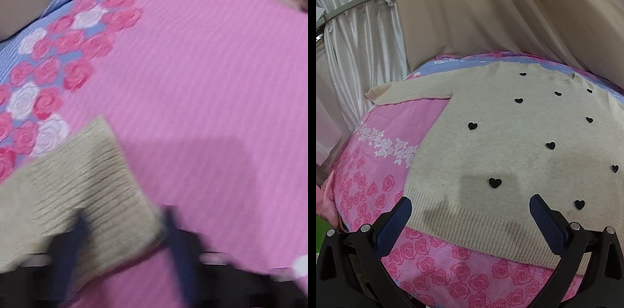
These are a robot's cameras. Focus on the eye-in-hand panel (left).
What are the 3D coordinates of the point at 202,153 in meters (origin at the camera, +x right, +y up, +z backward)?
(0.029, 0.000, -0.141)

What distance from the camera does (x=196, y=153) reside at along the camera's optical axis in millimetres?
141

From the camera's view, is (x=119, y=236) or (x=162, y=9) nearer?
(x=119, y=236)

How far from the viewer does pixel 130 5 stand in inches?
8.31

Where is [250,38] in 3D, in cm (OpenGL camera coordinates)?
(8.2, 9.5, -16.8)

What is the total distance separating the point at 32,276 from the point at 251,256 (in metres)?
0.107

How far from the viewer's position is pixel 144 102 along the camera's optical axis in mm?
162

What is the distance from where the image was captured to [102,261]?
0.118 metres

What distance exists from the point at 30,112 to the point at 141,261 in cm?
15.1

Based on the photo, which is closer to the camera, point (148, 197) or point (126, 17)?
point (148, 197)

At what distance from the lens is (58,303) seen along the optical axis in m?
0.061

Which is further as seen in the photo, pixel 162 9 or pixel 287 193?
pixel 162 9

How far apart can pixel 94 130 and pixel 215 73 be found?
0.311ft

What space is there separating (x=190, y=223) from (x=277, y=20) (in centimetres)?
19.4

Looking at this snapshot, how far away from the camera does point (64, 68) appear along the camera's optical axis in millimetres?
192

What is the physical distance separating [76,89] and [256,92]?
13.7cm

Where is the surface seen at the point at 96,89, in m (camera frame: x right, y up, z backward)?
(-0.044, 0.050, -0.175)

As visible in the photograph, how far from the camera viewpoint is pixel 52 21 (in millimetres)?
228

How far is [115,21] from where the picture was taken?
0.204m

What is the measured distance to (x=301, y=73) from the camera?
14.6 cm

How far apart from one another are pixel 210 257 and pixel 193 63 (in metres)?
0.136
